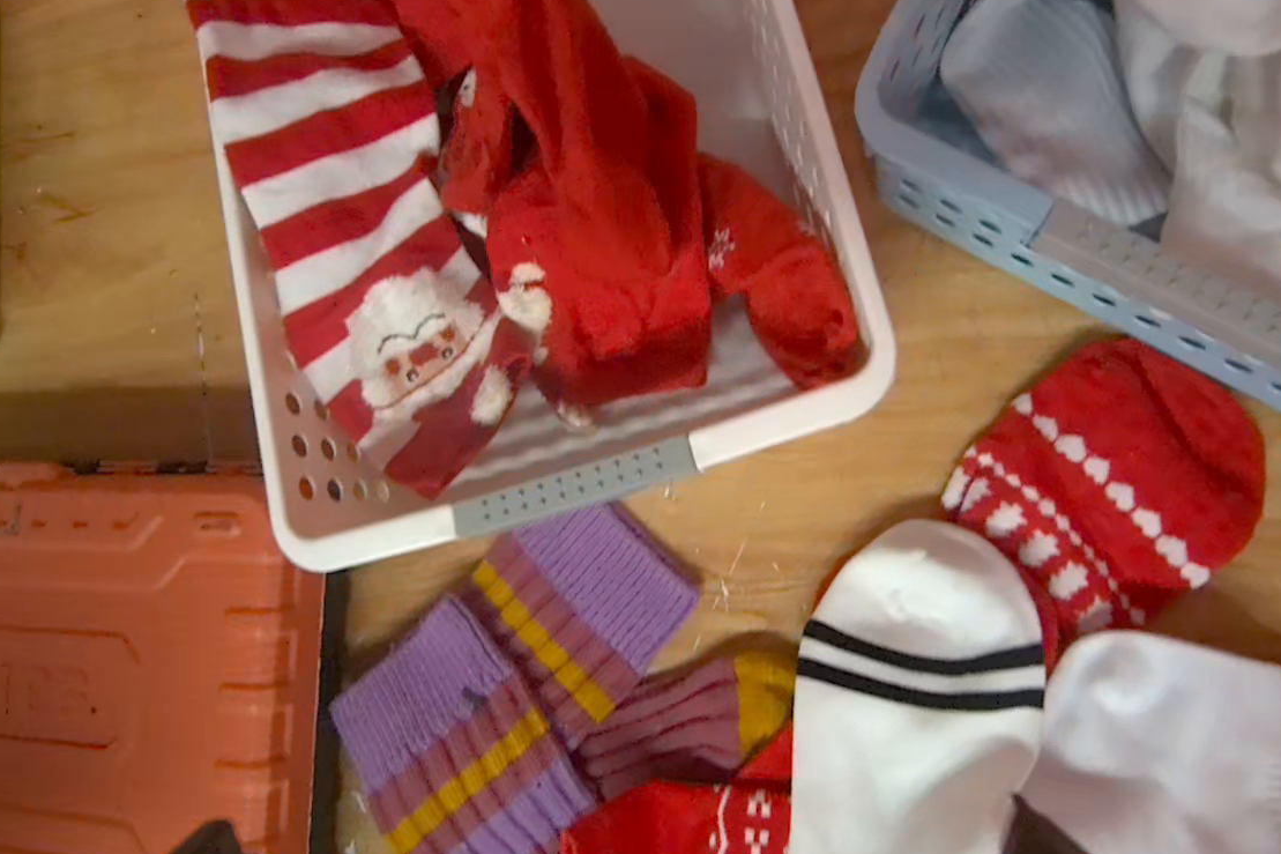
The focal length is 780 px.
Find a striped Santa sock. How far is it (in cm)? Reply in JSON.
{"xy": [408, 346], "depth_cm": 30.2}
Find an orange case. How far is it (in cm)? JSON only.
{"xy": [45, 663], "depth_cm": 31.7}
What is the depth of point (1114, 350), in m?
0.283
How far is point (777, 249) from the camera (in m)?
0.258
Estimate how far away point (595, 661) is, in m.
0.316
